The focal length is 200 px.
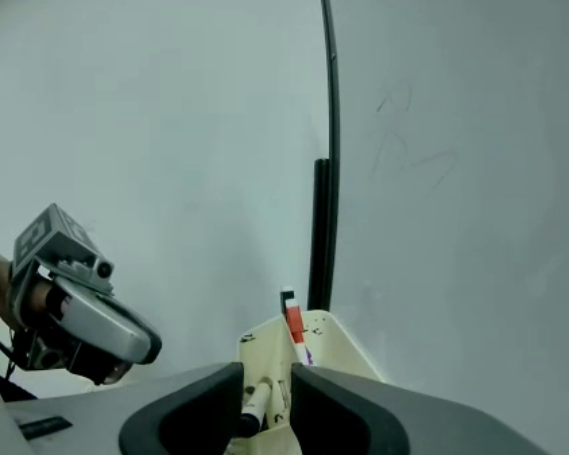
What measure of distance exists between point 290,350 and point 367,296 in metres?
0.09

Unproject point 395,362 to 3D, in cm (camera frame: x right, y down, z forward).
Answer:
(7.3, 8.2, 10.3)

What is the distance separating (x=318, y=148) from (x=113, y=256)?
745mm

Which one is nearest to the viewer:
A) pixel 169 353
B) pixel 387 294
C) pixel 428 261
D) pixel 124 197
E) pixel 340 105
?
pixel 428 261

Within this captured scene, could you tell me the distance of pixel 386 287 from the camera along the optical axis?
12.5 cm

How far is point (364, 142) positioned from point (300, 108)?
0.57 m

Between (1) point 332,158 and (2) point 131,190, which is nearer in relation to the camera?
(1) point 332,158

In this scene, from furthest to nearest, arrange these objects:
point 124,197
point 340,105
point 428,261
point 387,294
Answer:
point 124,197 → point 340,105 → point 387,294 → point 428,261

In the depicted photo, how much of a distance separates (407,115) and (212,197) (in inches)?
22.08

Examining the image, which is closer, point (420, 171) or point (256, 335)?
point (420, 171)

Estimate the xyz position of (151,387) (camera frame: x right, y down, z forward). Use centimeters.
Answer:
(-5.1, 6.0, 5.4)

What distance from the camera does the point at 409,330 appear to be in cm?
9.8

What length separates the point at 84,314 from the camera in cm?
9.7

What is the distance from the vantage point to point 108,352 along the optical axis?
0.10m

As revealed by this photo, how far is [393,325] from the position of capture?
11.3 cm

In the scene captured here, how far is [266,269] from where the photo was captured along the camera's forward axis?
0.64m

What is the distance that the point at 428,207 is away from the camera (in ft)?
0.31

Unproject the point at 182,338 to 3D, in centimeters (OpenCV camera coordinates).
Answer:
(-35.7, 38.3, 59.2)

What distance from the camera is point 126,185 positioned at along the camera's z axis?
524 mm

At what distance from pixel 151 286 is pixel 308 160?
0.64 metres

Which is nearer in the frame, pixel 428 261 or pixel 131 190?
pixel 428 261

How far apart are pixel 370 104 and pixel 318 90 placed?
617 mm

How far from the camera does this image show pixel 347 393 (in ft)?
0.19
